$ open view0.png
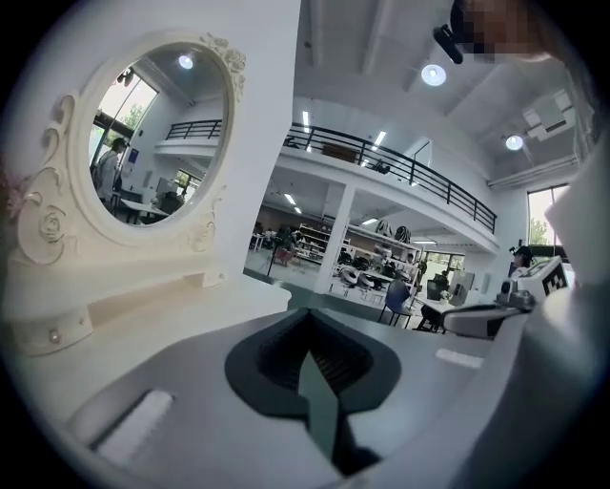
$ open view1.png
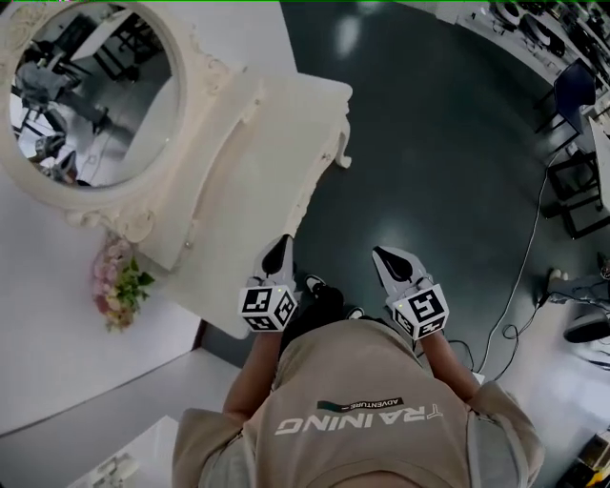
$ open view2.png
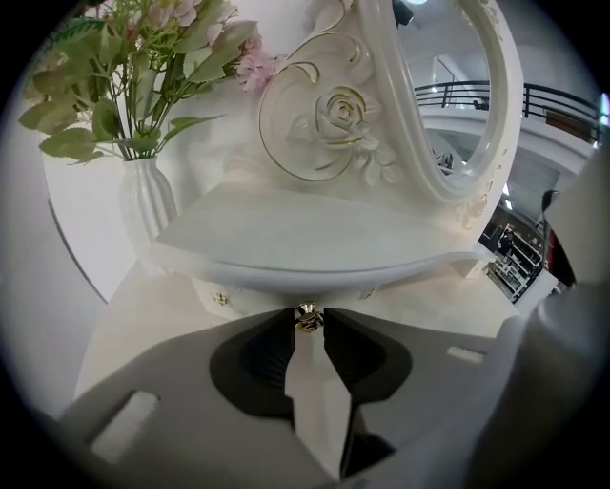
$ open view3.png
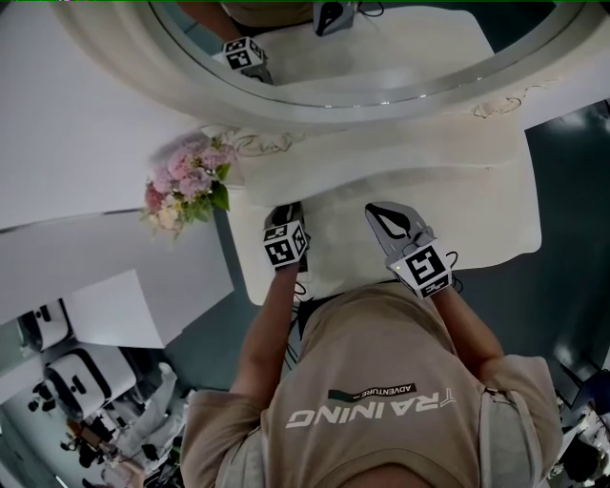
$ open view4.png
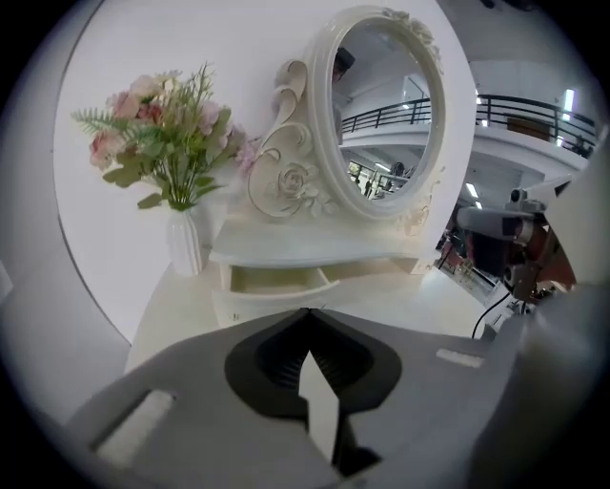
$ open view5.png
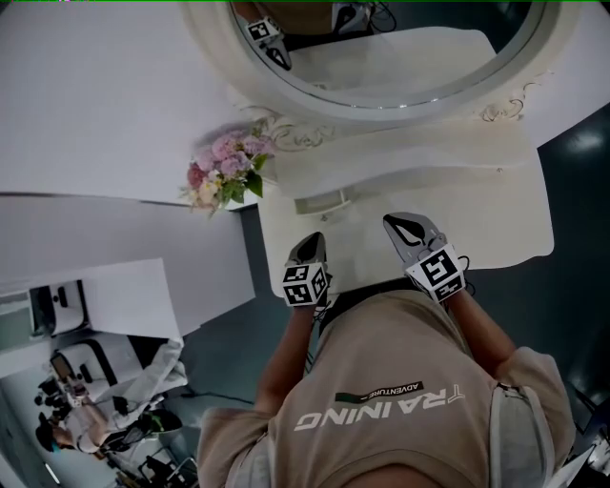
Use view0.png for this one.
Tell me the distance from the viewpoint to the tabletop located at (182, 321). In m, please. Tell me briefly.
Estimated at 0.28 m.
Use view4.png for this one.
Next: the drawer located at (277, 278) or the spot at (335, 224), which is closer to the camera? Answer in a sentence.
That would be the drawer located at (277, 278).
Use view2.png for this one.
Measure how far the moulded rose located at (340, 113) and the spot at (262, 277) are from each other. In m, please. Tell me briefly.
About 0.16 m apart.
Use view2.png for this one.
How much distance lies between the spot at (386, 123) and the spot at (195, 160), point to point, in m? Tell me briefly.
roughly 0.25 m
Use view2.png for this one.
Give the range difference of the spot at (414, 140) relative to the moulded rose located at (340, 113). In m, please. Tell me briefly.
About 0.03 m.
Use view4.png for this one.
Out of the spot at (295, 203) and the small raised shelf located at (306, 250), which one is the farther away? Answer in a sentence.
The spot at (295, 203) is farther.
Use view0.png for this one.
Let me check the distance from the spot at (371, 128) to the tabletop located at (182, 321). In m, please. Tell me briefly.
Estimated: 5.24 m.
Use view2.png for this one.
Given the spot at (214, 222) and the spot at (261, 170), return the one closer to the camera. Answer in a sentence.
I'd say the spot at (214, 222).
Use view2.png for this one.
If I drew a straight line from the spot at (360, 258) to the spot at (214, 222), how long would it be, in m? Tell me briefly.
About 0.10 m.
